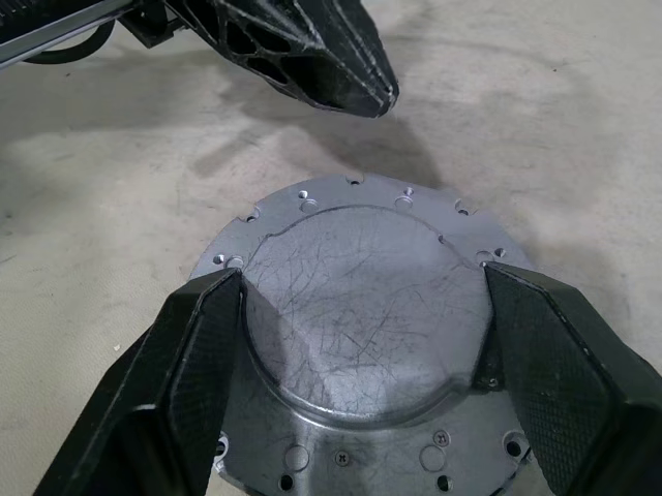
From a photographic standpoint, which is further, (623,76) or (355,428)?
(623,76)

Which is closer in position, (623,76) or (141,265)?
(141,265)

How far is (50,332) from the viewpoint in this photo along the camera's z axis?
14.0 centimetres

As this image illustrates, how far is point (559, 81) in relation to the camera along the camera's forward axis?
8.24 inches

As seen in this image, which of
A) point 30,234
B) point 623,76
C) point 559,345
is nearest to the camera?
point 559,345

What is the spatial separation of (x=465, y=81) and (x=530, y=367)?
17.8 cm

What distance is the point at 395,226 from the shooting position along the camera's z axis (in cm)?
11.0

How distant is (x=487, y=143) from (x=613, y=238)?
0.065 m

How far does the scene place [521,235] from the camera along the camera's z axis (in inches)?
6.09

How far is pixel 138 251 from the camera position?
0.160 m

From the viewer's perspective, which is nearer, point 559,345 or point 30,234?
point 559,345

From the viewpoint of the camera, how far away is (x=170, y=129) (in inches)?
7.96

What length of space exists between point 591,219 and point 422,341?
110 mm

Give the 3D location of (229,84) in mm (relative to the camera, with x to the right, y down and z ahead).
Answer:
(-54, -89, 222)

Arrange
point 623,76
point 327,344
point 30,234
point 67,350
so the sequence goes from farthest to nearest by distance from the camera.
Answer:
point 623,76 > point 30,234 > point 67,350 > point 327,344

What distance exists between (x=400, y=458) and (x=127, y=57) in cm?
26.0

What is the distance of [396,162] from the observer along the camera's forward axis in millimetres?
182

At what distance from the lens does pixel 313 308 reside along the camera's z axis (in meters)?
0.098

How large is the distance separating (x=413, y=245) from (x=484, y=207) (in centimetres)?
7.2

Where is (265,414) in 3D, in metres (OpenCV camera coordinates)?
(-0.013, 0.036, 0.087)

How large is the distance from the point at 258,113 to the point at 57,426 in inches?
6.18

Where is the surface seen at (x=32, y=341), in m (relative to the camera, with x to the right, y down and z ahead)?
(-0.102, 0.033, 0.139)

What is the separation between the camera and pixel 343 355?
0.091 meters
